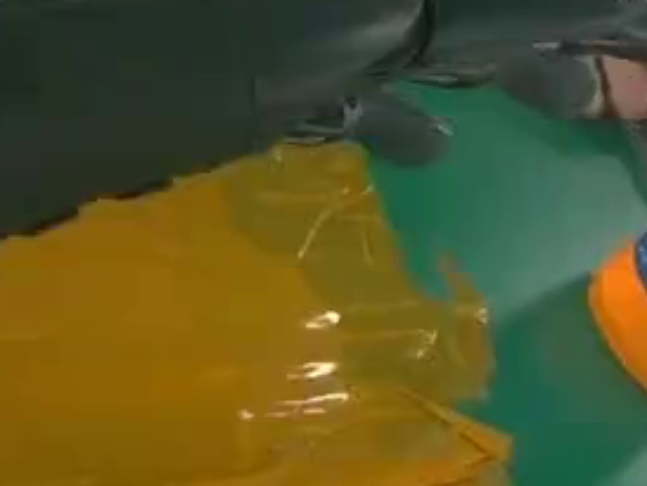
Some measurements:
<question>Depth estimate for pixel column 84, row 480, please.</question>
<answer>Pixel column 84, row 480 sits about 28.1 cm away.</answer>
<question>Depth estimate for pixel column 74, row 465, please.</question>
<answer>Pixel column 74, row 465 sits about 28.3 cm away.</answer>
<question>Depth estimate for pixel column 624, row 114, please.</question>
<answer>Pixel column 624, row 114 sits about 59.0 cm away.</answer>
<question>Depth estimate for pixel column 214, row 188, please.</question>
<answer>Pixel column 214, row 188 sits about 37.5 cm away.</answer>
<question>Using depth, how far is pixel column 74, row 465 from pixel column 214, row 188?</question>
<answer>Best guess: 12.2 cm.</answer>
